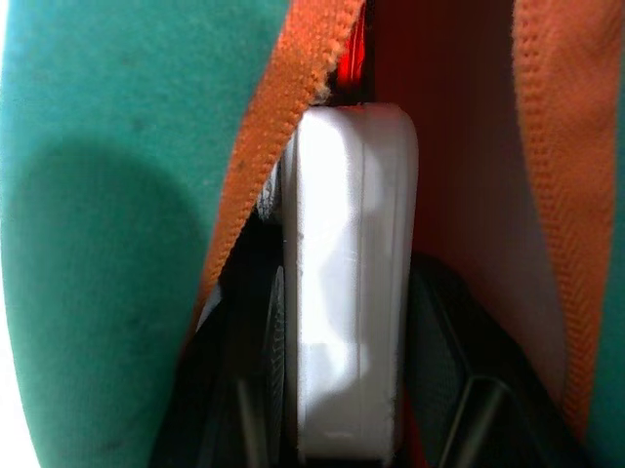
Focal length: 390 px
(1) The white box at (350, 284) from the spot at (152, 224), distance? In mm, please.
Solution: About 38 mm.
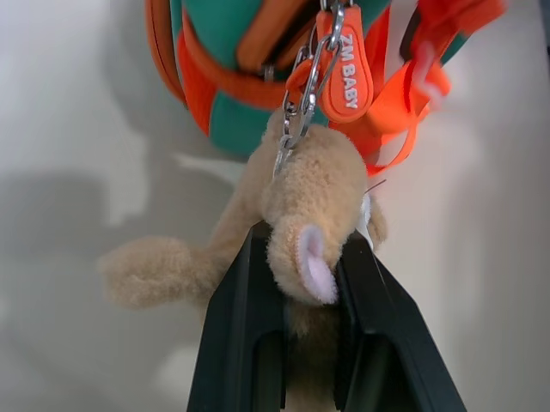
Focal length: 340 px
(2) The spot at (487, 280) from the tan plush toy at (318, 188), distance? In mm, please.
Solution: About 173 mm.
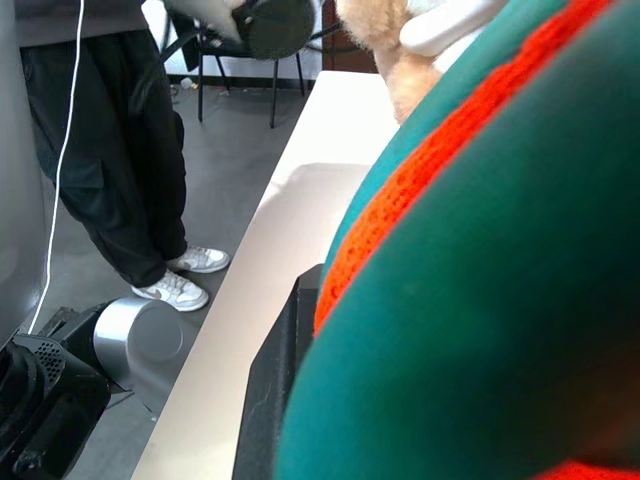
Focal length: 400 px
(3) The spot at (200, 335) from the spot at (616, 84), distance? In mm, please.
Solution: About 322 mm.
